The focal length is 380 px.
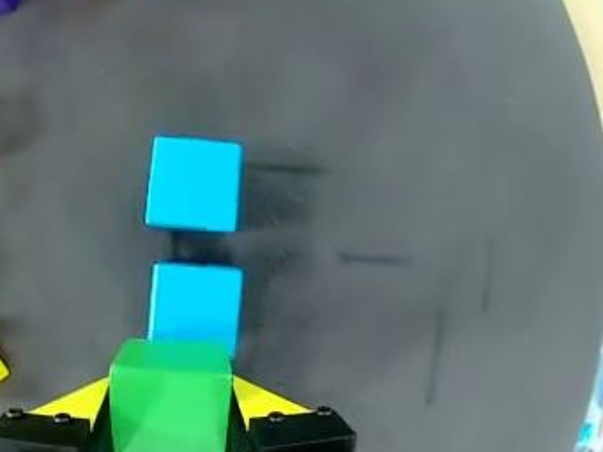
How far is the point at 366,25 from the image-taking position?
0.175m

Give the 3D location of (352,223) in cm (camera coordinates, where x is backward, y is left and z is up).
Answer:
(-16.2, -2.2, 0.1)

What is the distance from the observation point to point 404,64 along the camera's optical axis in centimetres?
17.8

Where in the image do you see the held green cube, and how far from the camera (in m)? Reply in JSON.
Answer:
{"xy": [167, 428], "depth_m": 0.078}

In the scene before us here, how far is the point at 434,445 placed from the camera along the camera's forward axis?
168 millimetres

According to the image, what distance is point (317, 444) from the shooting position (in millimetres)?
67

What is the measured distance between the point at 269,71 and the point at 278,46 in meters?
0.015

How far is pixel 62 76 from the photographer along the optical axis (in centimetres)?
13.4

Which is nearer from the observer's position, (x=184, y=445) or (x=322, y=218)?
(x=184, y=445)

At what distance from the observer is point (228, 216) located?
0.120 metres

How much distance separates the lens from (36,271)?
0.125 meters

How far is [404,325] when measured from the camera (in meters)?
0.165

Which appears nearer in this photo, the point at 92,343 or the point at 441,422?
the point at 92,343

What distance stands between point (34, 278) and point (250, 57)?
136mm

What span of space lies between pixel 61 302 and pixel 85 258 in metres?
0.022

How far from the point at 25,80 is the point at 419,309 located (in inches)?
8.39

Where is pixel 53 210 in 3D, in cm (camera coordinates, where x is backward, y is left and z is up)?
(-12.9, 10.0, 0.7)
